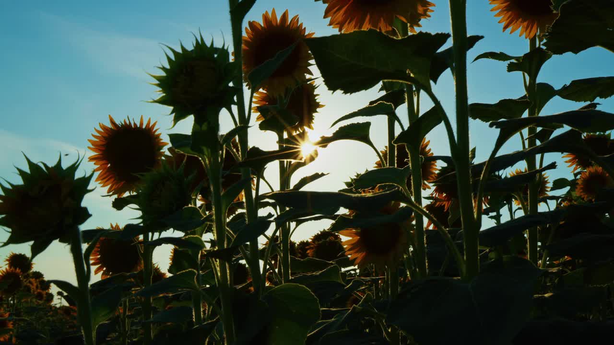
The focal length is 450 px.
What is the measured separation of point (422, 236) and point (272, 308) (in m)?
0.58

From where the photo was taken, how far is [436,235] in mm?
2004

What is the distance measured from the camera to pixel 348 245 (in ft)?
7.73

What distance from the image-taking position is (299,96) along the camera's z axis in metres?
2.83

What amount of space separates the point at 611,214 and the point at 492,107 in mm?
1030

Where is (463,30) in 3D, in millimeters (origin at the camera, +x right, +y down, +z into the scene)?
(374, -339, 1074)

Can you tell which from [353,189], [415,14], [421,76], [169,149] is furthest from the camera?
[169,149]

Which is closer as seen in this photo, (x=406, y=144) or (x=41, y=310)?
(x=406, y=144)

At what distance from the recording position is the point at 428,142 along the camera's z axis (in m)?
3.69

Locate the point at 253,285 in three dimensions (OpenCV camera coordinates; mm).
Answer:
(-175, 371, 1469)

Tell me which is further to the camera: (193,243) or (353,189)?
(353,189)

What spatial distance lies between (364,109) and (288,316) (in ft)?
2.10

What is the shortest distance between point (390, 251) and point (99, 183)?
1.90 m

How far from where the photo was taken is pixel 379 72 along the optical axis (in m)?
1.10

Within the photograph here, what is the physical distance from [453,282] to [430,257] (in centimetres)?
94

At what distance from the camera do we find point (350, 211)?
7.07 feet

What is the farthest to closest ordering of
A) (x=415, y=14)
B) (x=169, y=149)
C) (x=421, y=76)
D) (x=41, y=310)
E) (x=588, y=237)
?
(x=41, y=310), (x=169, y=149), (x=415, y=14), (x=588, y=237), (x=421, y=76)

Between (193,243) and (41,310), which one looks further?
(41,310)

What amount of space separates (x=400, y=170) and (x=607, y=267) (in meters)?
0.93

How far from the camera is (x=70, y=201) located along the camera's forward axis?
1.25 meters

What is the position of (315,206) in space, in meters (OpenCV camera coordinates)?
(0.02, 0.07, 0.96)

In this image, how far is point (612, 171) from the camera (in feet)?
3.56

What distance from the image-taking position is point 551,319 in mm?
1011
